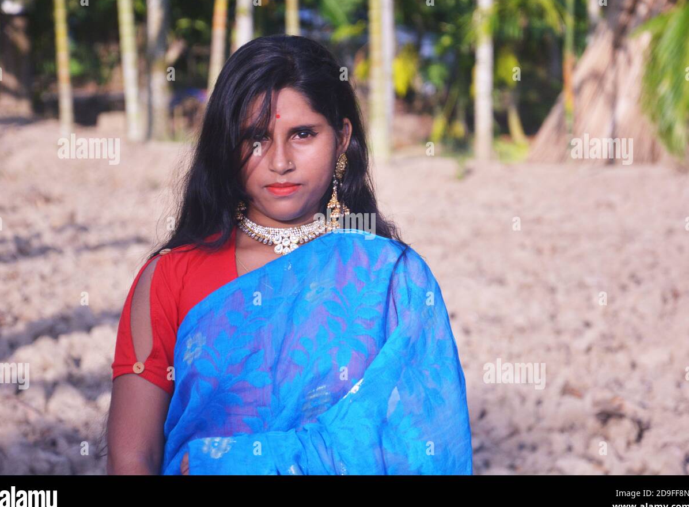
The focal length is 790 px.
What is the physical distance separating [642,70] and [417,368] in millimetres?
9849

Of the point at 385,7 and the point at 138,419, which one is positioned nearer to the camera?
the point at 138,419

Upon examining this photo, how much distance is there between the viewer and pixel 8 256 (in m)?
6.52

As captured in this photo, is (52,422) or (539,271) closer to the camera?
(52,422)

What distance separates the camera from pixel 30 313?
5.05 m

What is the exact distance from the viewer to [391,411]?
165 cm

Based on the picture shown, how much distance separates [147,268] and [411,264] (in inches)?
23.1

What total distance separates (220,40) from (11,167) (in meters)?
3.99

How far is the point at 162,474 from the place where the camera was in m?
1.65

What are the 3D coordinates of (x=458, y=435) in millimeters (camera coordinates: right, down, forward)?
(249, 398, 1715)

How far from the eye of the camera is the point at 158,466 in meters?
1.63

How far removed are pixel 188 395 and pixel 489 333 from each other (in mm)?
3536

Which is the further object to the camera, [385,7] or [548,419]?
[385,7]

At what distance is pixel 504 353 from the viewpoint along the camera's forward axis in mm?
4638

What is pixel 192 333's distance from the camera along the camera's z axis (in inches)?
65.6

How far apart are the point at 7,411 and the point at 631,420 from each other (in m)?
2.89

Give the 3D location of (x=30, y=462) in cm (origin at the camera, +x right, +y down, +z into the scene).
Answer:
(-127, 84, 317)

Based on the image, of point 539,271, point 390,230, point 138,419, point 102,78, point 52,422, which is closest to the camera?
point 138,419

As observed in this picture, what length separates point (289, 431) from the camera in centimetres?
161

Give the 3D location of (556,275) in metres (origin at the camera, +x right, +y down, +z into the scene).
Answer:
(1.70, 0.17, 6.31)

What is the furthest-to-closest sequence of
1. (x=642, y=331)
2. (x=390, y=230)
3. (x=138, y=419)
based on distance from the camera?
(x=642, y=331) > (x=390, y=230) > (x=138, y=419)

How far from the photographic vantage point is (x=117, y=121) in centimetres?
1710

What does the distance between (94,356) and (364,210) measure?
111 inches
